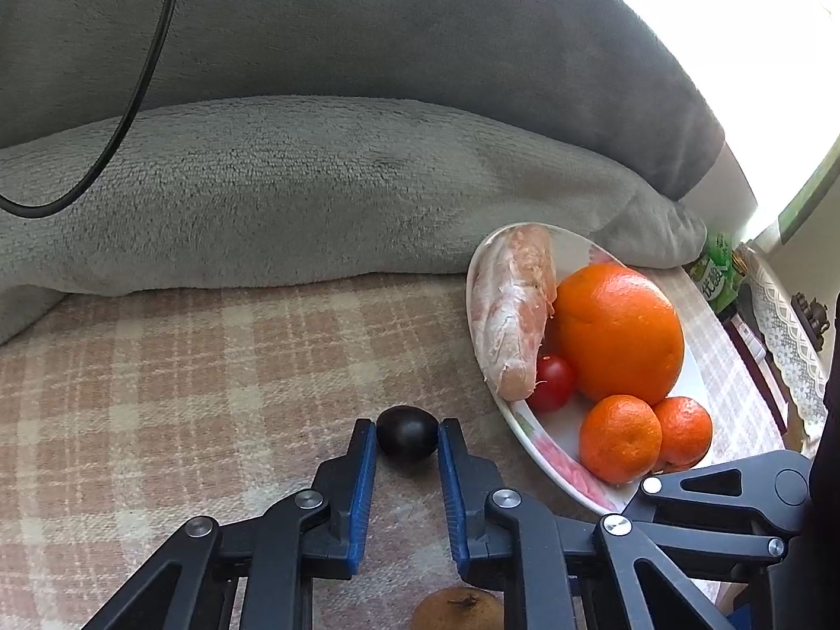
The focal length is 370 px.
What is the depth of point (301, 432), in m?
0.125
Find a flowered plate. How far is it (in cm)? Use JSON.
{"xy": [537, 438], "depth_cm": 12.2}
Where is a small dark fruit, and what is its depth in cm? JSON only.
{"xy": [406, 429], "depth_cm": 12.0}
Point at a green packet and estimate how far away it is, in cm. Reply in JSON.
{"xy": [712, 272], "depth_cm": 54.9}
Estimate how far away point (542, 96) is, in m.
0.178
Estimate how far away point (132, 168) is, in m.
0.088
